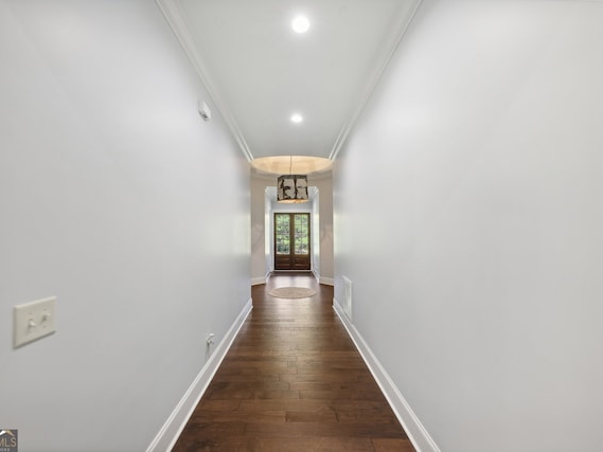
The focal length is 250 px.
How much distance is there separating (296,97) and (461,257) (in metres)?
2.06

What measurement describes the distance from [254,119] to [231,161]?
555 mm

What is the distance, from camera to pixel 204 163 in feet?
6.61

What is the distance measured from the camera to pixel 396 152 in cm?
174

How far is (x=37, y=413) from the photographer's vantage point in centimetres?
69

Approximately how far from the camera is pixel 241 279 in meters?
3.45

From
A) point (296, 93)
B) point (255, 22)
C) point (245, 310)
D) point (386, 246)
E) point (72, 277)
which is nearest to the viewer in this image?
point (72, 277)

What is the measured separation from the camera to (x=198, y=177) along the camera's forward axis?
1.89m

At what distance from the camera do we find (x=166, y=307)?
141 cm

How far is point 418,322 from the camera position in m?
1.48

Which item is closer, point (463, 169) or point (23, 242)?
point (23, 242)

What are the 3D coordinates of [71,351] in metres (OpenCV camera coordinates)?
(-0.77, 0.42, 0.80)

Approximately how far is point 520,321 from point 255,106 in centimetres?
260

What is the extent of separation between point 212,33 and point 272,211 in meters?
6.99

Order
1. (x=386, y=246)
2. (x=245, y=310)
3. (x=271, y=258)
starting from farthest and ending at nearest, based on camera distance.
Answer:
(x=271, y=258), (x=245, y=310), (x=386, y=246)

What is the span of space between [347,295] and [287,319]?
99 centimetres

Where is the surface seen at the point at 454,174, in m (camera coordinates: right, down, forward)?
(0.67, -0.23, 1.15)

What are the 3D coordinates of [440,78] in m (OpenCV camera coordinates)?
(0.66, -0.71, 1.24)

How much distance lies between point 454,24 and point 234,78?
1.60m

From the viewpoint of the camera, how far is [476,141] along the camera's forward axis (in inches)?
39.6

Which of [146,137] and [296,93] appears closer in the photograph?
[146,137]

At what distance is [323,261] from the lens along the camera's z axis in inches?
252

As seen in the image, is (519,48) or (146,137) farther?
(146,137)
